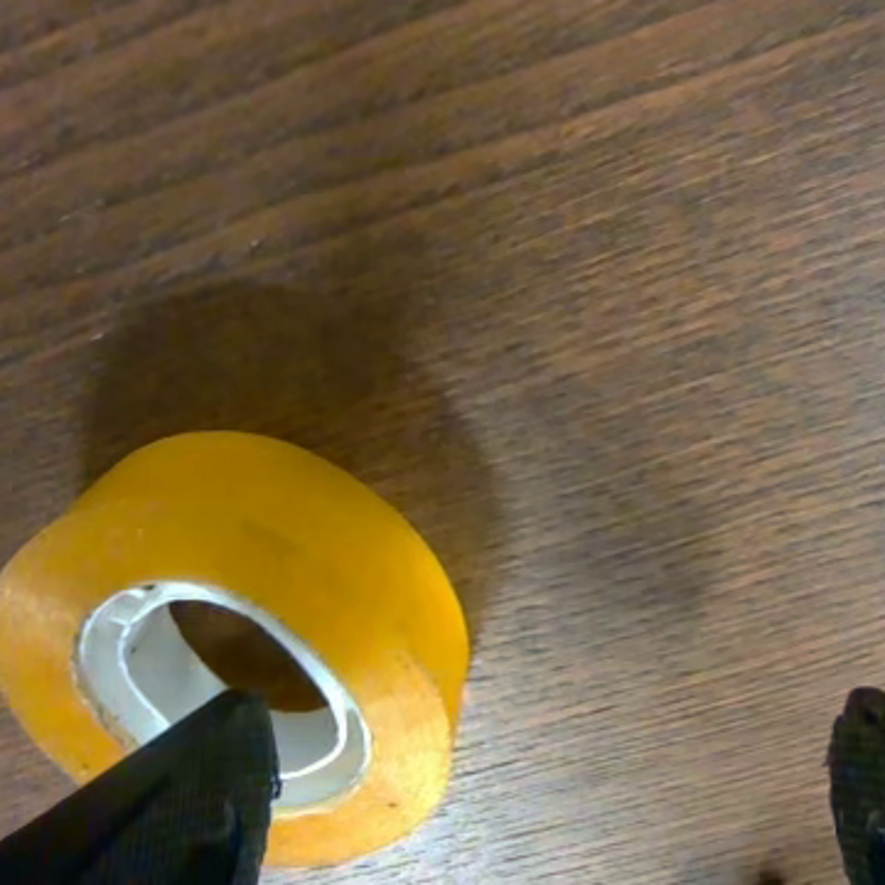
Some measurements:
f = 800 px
So is the yellow tape roll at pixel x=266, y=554 left of the fingers, or right of them?
Options: right | left
Answer: left
Point the gripper at the yellow tape roll: going by the camera picture, up or down?
Options: down | up
Answer: up
How much distance separates the camera from the yellow tape roll?
Options: 8.7 cm | 4.3 cm
Answer: 8.7 cm
